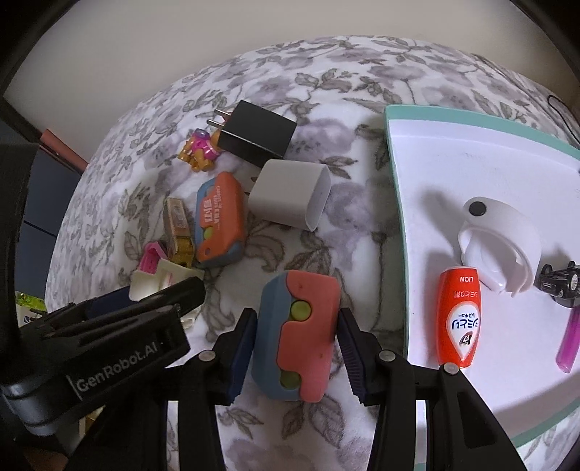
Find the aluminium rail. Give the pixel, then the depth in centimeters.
not visible
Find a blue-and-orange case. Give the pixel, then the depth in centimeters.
(297, 333), 10.2 cm
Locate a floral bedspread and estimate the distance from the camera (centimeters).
(363, 108), 16.0 cm
